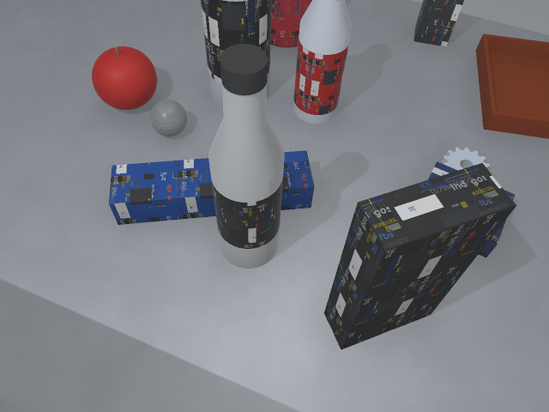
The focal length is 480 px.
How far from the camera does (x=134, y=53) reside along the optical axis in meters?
0.56

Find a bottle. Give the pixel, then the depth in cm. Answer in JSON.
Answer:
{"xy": [246, 162], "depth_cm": 35.1}

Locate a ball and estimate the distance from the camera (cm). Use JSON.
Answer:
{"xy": [168, 118], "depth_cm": 53.9}

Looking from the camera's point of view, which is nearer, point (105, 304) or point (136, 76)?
point (105, 304)

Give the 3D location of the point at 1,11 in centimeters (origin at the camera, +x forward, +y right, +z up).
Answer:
(70.0, -39.8, 28.3)

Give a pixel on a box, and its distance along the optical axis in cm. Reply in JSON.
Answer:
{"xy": [190, 189], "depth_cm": 48.0}

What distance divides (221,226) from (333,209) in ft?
0.47

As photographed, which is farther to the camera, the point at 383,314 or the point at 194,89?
the point at 194,89

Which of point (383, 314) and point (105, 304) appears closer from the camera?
point (383, 314)

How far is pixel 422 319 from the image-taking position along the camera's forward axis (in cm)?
45.2

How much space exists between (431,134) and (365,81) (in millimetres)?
116

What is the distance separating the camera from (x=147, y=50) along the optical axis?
660 millimetres

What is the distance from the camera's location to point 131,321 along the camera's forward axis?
1.452 ft

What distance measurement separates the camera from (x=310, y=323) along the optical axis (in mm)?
447

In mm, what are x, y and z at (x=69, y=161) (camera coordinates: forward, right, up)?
(546, -233, 50)

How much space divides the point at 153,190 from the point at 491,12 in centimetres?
181.3

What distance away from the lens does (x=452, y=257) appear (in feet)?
1.11

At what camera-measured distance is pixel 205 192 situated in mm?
478

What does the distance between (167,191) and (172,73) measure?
22.7 cm

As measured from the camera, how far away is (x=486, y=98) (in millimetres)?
600
